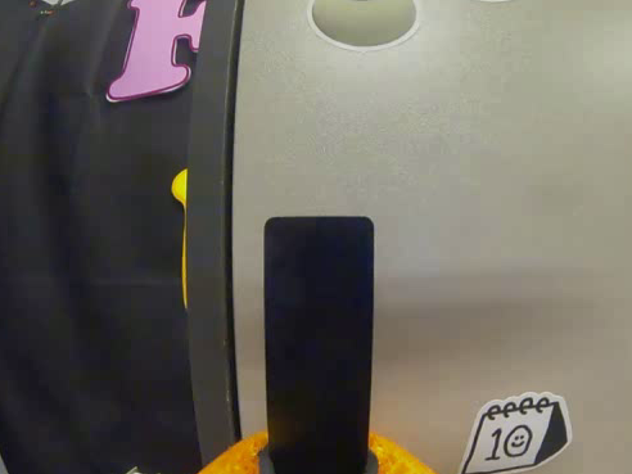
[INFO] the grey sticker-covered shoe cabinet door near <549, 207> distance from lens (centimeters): 13
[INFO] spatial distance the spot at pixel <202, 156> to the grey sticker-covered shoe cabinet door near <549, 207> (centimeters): 12
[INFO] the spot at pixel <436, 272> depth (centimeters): 13
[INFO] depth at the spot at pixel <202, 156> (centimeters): 14
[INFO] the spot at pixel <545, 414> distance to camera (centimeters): 13
